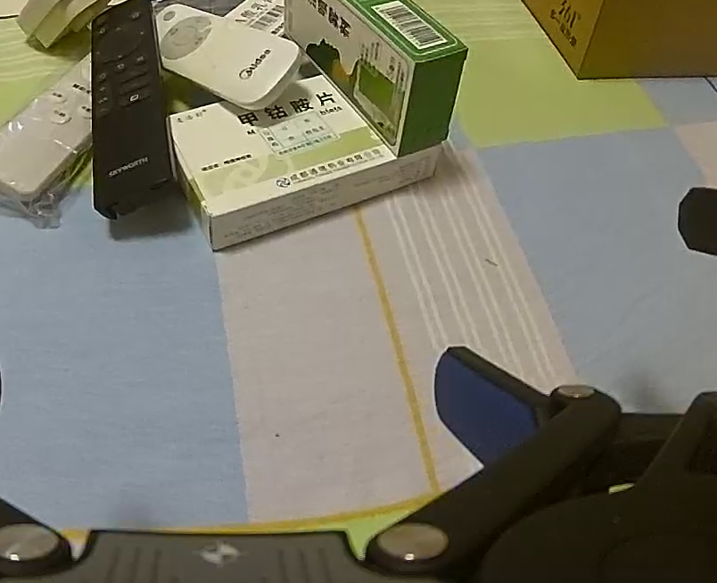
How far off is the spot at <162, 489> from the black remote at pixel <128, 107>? roughly 180 mm
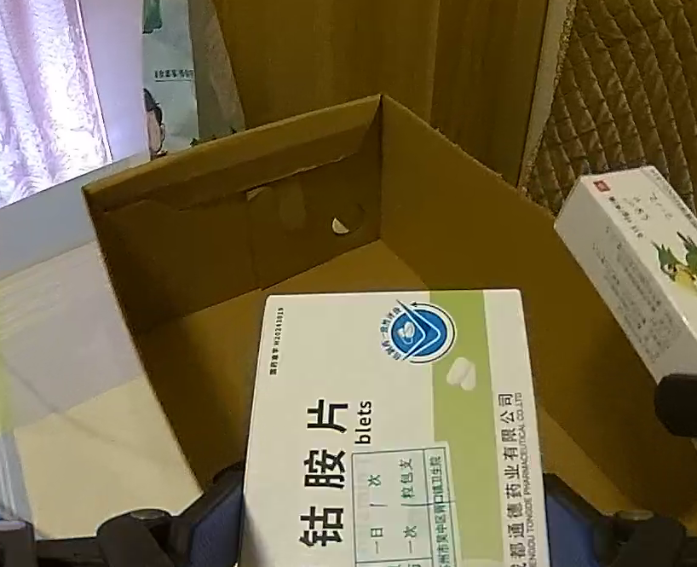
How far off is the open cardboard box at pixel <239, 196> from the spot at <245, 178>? roughly 13 mm
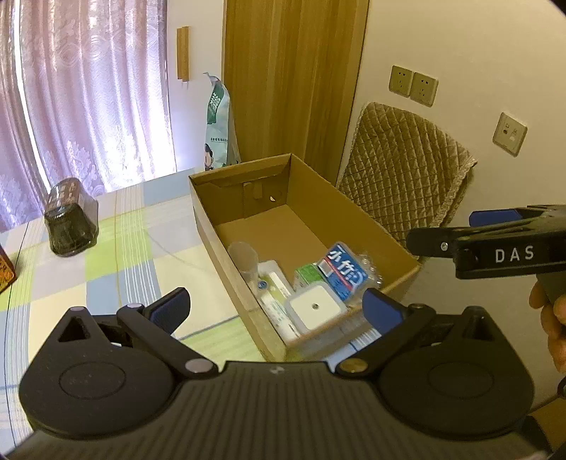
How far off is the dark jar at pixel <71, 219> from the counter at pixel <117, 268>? roughly 150 mm
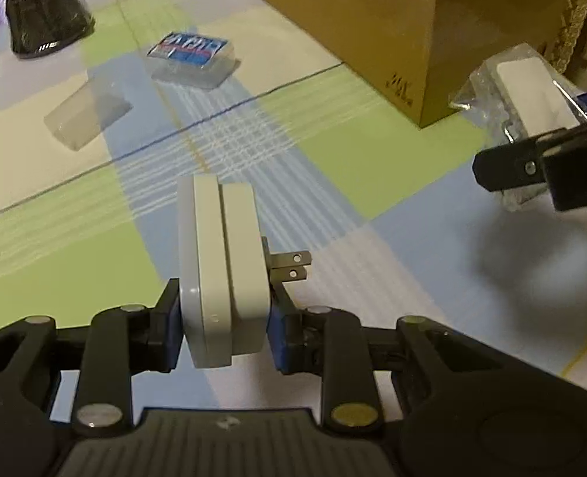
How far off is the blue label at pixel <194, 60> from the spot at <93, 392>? roughly 385 mm
